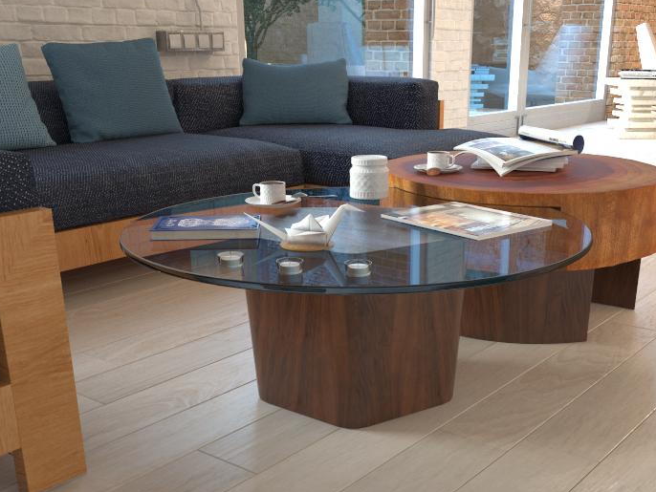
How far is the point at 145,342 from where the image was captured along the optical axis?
95.2 inches

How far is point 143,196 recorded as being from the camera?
9.75 feet

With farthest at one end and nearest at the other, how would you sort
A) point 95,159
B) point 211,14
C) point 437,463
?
point 211,14, point 95,159, point 437,463

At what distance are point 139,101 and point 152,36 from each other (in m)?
0.92

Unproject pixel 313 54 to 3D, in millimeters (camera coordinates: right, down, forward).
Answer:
(-89, -1210, 5577)

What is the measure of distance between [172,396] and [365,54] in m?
4.36

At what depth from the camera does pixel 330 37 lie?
5.69 meters

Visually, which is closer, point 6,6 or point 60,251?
point 60,251

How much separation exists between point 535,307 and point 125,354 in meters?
1.15

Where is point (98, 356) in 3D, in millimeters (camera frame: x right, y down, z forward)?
(-633, 307, 2307)

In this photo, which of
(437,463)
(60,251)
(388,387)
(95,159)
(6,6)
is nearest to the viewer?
(437,463)

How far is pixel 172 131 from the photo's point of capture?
151 inches

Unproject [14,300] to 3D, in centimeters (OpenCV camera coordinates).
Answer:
(-55, 10, 149)

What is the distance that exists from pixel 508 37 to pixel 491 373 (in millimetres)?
5874

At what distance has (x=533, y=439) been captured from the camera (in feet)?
5.77

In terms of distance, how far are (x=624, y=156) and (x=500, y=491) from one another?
529 centimetres

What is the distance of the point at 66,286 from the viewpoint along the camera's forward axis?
9.89 ft

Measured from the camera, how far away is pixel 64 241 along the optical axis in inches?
109

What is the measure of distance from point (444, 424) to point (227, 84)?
2.85 meters

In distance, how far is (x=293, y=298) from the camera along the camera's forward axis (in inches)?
72.0

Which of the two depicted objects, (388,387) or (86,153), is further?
(86,153)

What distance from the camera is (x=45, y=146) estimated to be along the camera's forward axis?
3352 millimetres

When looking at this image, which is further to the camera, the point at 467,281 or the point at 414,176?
the point at 414,176
